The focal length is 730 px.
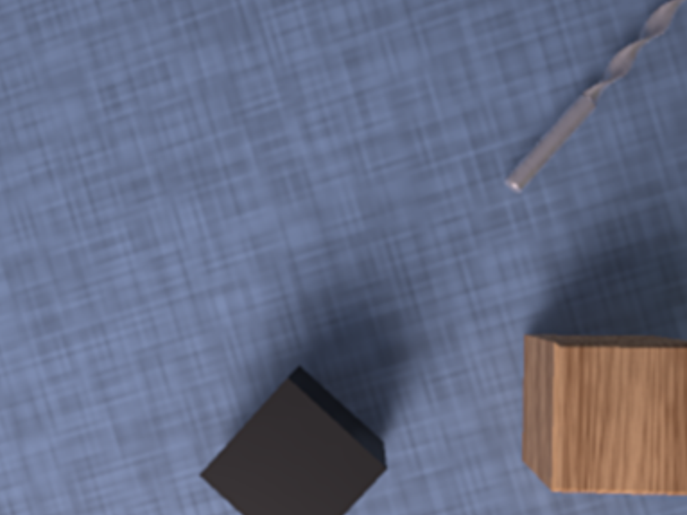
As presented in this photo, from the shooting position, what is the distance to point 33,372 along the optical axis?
0.986 feet

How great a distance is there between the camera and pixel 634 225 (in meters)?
0.296

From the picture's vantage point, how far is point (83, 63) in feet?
1.006

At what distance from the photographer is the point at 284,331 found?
11.74 inches

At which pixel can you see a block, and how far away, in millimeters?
[617,413], 243 millimeters

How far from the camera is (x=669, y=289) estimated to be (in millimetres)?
294

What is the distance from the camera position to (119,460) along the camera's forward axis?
0.297 m

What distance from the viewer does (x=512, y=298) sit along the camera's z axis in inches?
11.66

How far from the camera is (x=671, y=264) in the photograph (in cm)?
29.5

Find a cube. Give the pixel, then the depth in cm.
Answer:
(298,465), 24.9 cm
